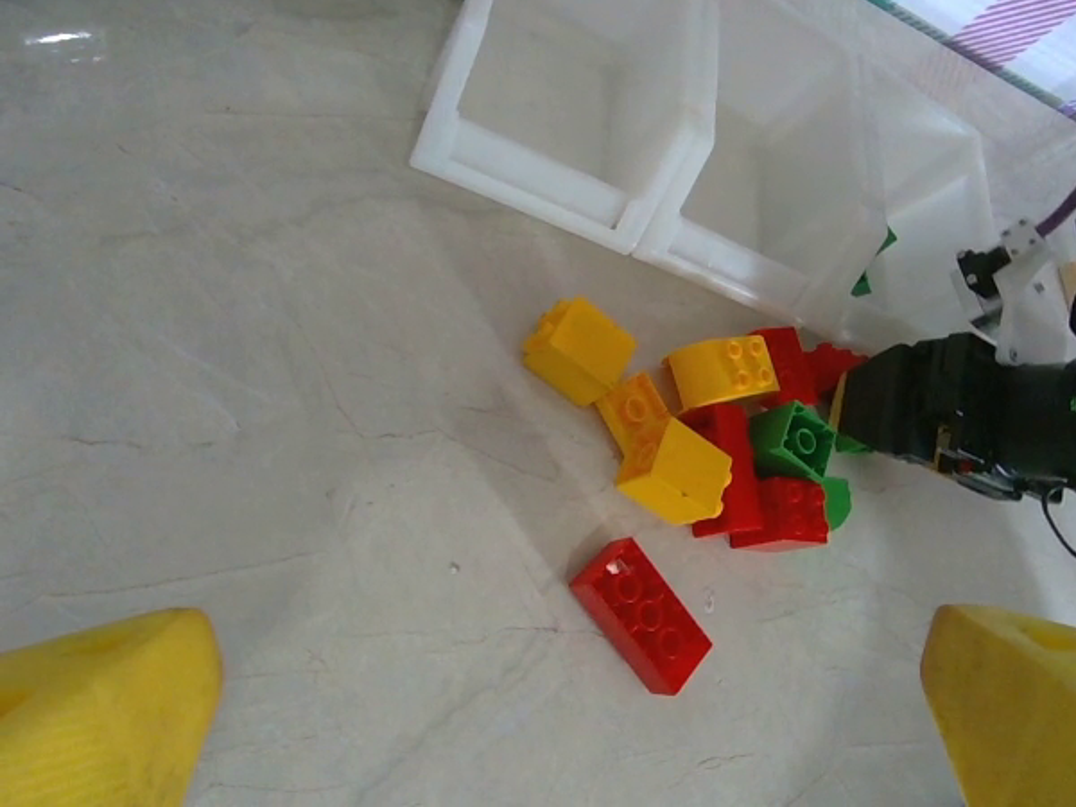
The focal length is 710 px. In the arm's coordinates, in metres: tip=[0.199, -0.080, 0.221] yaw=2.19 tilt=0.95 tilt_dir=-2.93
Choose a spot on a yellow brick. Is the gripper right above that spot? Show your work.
Yellow brick: pixel (580, 350)
Going straight down, the gripper lands at: (295, 661)
Gap right in the image ≈ 0.102 m
Gap up in the image ≈ 0.135 m
Image right, in the arm's axes = (cos(yaw), sin(yaw)) = (cos(2.19), sin(2.19)) = (-0.580, 0.814)
Image up, in the arm's axes = (-sin(yaw), cos(yaw)) = (-0.814, -0.580)
Move = gap right × image right + gap up × image up = 0.102 × (-0.580, 0.814) + 0.135 × (-0.814, -0.580) = (-0.169, 0.005) m
Target = tip + move = (0.199, -0.080) + (-0.169, 0.005) = (0.030, -0.075) m
Length of the move = √((-0.169)² + 0.005²) = 0.169 m
Lined up (within 0.02 m)? 0.169 ≥ 0.02, so no
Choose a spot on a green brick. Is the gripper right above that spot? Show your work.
Green brick: pixel (791, 440)
Going straight down, the gripper lands at: (295, 661)
Gap right in the image ≈ 0.225 m
Gap up in the image ≈ 0.107 m
Image right, in the arm's axes = (cos(yaw), sin(yaw)) = (cos(2.19), sin(2.19)) = (-0.580, 0.814)
Image up, in the arm's axes = (-sin(yaw), cos(yaw)) = (-0.814, -0.580)
Move = gap right × image right + gap up × image up = 0.225 × (-0.580, 0.814) + 0.107 × (-0.814, -0.580) = (-0.218, 0.121) m
Target = tip + move = (0.199, -0.080) + (-0.218, 0.121) = (-0.019, 0.041) m
Length of the move = √((-0.218)² + 0.121²) = 0.249 m
Lined up (within 0.02 m)? 0.249 ≥ 0.02, so no
